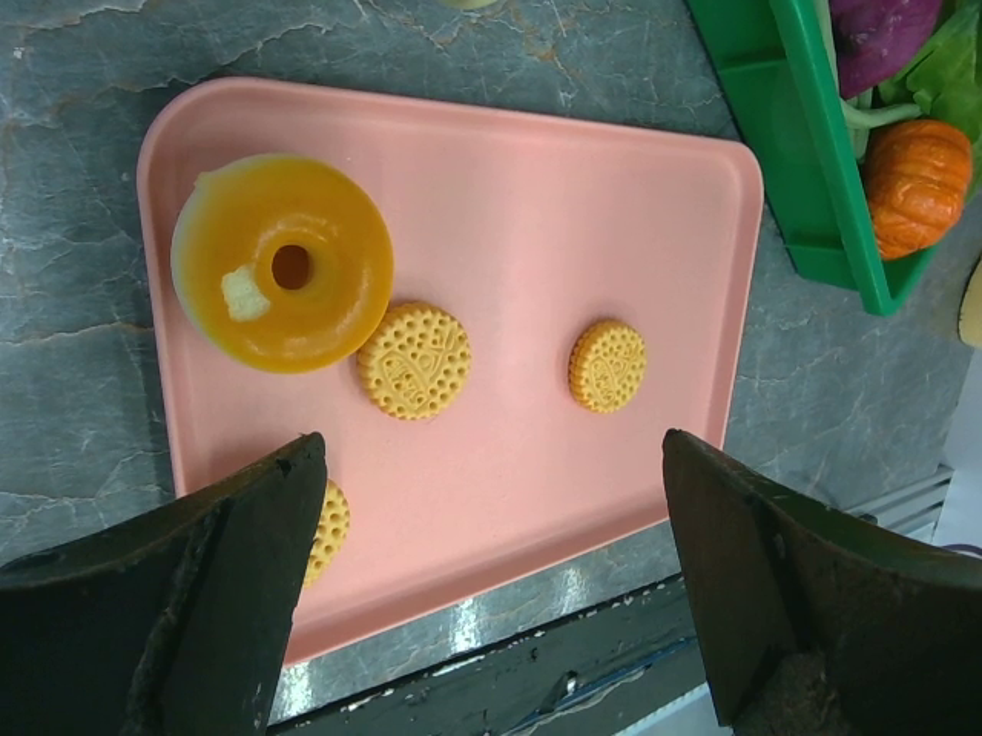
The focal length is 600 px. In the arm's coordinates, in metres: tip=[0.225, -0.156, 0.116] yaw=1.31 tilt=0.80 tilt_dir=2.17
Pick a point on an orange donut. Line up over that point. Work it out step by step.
Orange donut: at (284, 284)
Going straight down, the gripper lands at: (340, 356)
Error right in the picture ~ -0.025 m
Error up in the picture ~ 0.033 m
Picture right, in the arm's axes = (cos(yaw), sin(yaw)) = (cos(1.31), sin(1.31)) = (0.258, 0.966)
Picture up, in the arm's axes = (-sin(yaw), cos(yaw)) = (-0.966, 0.258)
Move = error right * picture right + error up * picture up = -0.025 * (0.258, 0.966) + 0.033 * (-0.966, 0.258) = (-0.038, -0.016) m
New position = tip + move = (0.225, -0.156) + (-0.038, -0.016) = (0.187, -0.172) m
Length of the move = sqrt((-0.038)**2 + (-0.016)**2) = 0.041 m
Already lined up (within 0.02 m)? 0.041 >= 0.02, so no
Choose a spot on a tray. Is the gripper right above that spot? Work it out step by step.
Tray: at (614, 200)
Going straight down, the gripper lands at: (340, 356)
Error right in the picture ~ 0.139 m
Error up in the picture ~ 0.057 m
Picture right, in the arm's axes = (cos(yaw), sin(yaw)) = (cos(1.31), sin(1.31)) = (0.258, 0.966)
Picture up, in the arm's axes = (-sin(yaw), cos(yaw)) = (-0.966, 0.258)
Move = error right * picture right + error up * picture up = 0.139 * (0.258, 0.966) + 0.057 * (-0.966, 0.258) = (-0.019, 0.149) m
New position = tip + move = (0.225, -0.156) + (-0.019, 0.149) = (0.206, -0.007) m
Length of the move = sqrt((-0.019)**2 + 0.149**2) = 0.150 m
Lined up (within 0.02 m)? 0.150 >= 0.02, so no
